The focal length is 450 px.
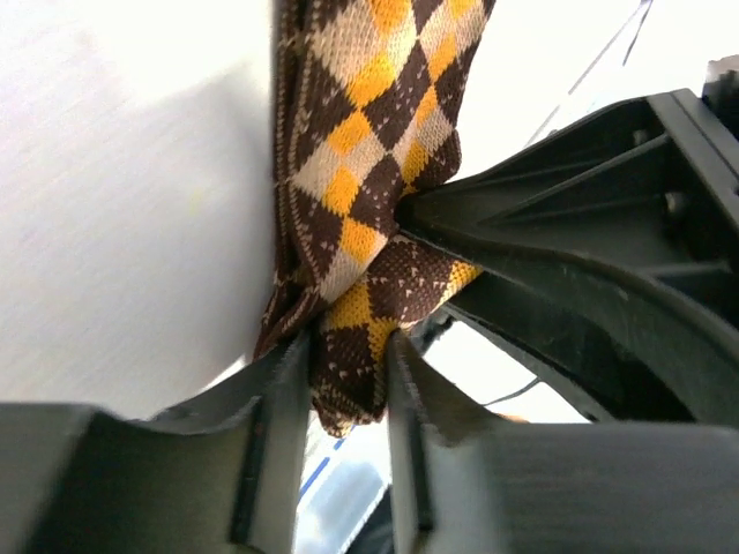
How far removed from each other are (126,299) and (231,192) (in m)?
0.03

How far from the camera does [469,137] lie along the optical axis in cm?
20.6

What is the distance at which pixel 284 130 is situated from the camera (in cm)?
9.9

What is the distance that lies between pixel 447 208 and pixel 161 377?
94 mm

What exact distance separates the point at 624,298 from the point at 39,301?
4.20 inches

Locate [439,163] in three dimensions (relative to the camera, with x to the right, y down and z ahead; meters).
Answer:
(0.023, -0.037, 0.145)

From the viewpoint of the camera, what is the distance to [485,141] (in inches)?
9.03

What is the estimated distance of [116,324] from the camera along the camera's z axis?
3.58 inches

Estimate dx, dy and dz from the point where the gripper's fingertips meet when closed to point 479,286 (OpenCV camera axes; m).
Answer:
(0.044, -0.015, 0.006)

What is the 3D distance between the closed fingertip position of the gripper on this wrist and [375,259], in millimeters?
27

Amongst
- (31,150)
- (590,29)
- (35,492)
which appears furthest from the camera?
(590,29)

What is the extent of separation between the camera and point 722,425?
0.237 feet

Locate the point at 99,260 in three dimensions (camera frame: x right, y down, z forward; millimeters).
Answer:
(-48, -4, 80)

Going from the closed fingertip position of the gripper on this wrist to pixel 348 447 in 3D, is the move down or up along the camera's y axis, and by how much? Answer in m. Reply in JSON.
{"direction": "down", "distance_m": 0.098}

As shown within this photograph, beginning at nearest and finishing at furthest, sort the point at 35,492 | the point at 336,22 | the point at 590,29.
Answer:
1. the point at 35,492
2. the point at 336,22
3. the point at 590,29

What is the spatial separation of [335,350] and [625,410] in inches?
3.07

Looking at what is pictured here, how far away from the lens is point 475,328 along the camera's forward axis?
15.5cm

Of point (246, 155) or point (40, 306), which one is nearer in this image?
point (40, 306)

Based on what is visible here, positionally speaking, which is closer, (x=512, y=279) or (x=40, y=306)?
(x=40, y=306)

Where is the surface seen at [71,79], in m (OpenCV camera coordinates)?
(-0.041, -0.028, 0.062)

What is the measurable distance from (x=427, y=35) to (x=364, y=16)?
2.6 cm

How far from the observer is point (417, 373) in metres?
0.10

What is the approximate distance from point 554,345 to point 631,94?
18.67 inches

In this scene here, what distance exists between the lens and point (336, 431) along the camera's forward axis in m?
0.14

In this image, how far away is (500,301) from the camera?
0.488 ft

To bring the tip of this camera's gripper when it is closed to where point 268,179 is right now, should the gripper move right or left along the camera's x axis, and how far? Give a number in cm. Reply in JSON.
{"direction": "left", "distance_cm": 1.8}

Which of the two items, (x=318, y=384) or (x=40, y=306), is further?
(x=318, y=384)
